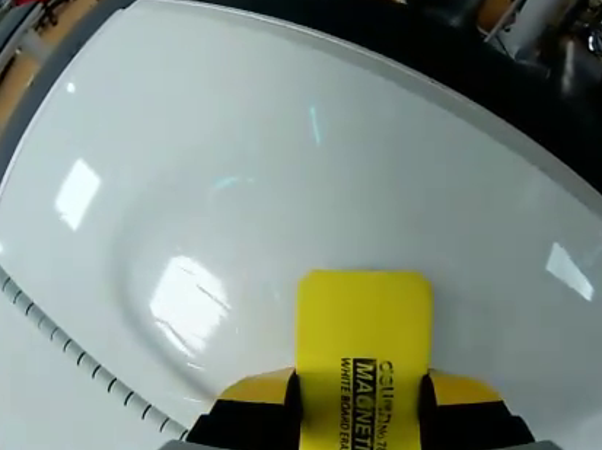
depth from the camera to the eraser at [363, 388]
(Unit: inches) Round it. 4 inches.
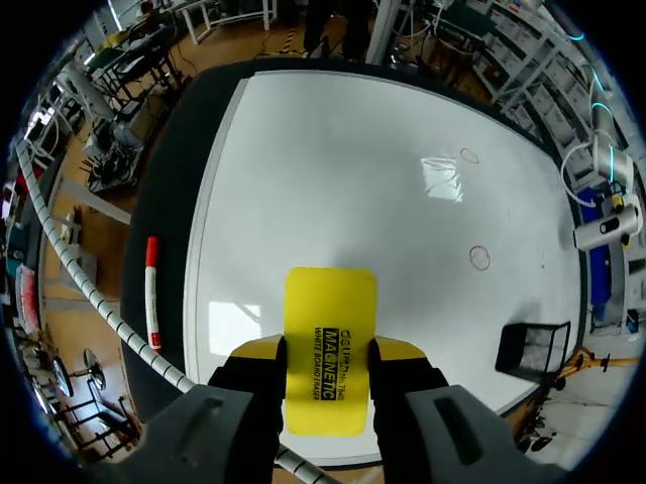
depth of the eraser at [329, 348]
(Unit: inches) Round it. 4 inches.
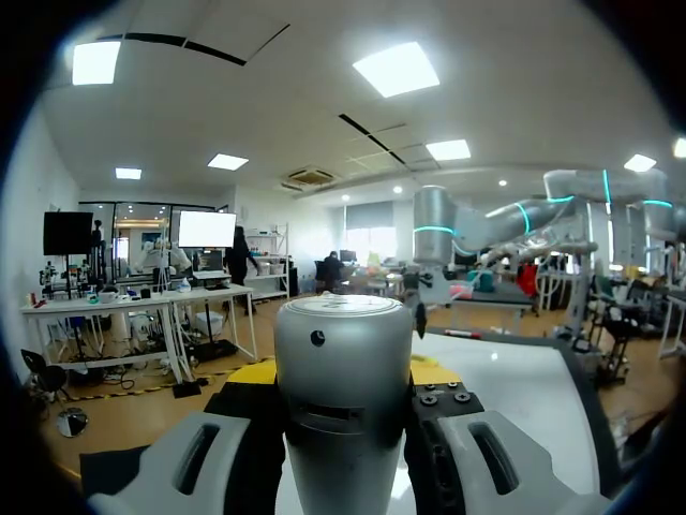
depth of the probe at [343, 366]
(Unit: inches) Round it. 3 inches.
